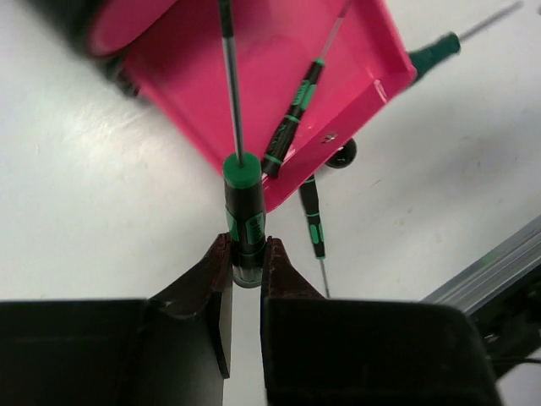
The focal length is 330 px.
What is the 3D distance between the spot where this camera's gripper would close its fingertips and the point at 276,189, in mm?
115

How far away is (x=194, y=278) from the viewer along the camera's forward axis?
94 millimetres

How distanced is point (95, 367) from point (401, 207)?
37.3 cm

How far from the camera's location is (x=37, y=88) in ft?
0.89

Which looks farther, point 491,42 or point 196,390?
point 491,42

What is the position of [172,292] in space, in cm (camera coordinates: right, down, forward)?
(-2.3, 2.2, 8.4)

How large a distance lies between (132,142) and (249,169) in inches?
8.82

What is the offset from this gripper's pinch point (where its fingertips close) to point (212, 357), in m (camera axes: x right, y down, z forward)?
(-0.004, 0.011, -0.088)

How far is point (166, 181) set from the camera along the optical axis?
0.31m

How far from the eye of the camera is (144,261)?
0.31 meters

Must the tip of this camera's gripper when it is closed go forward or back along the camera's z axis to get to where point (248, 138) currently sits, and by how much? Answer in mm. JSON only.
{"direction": "forward", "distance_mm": 109}

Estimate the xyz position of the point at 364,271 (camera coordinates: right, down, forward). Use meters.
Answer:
(0.111, 0.072, 0.366)

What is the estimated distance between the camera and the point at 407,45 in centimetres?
33.4

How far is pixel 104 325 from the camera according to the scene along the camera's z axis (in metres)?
0.03

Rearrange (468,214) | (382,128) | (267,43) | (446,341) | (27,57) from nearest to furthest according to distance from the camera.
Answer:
(446,341)
(267,43)
(27,57)
(382,128)
(468,214)

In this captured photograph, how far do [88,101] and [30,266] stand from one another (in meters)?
0.15

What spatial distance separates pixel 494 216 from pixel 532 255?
0.250 feet

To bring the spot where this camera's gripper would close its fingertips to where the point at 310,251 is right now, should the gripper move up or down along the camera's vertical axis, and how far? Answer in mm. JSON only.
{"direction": "down", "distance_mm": 31}

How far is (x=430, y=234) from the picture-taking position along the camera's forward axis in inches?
14.85

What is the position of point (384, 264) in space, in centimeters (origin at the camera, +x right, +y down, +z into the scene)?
(13.4, 6.5, 37.1)

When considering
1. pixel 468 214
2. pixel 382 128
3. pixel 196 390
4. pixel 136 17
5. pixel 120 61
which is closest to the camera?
pixel 196 390

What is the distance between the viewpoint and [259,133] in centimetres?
26.0

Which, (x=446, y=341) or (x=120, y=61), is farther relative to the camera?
(x=120, y=61)

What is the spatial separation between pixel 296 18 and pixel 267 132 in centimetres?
8.6

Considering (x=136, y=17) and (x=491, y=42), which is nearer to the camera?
(x=136, y=17)

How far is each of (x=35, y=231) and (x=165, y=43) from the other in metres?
0.20

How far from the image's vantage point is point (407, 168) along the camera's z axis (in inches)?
14.04
